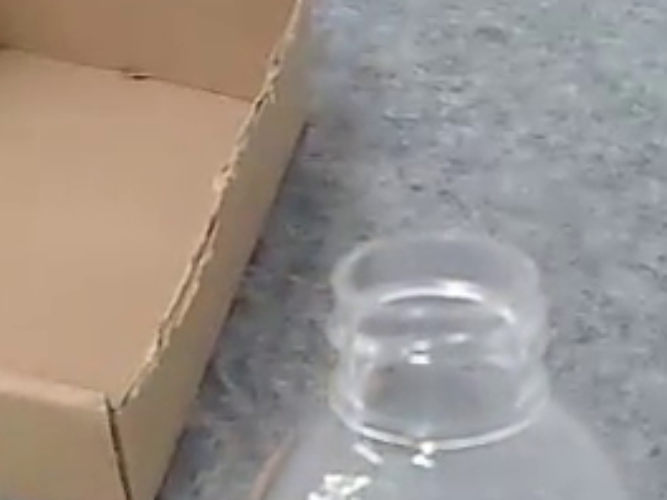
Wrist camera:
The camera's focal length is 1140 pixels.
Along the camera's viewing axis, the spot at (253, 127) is 0.290 meters out.
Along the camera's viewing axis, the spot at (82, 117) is 0.351 meters out.
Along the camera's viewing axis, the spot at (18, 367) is 0.293 meters out.
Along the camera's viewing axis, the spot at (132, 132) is 0.346 meters out.
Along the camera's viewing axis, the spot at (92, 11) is 0.354 meters out.
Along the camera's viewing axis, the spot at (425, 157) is 0.336 meters out.
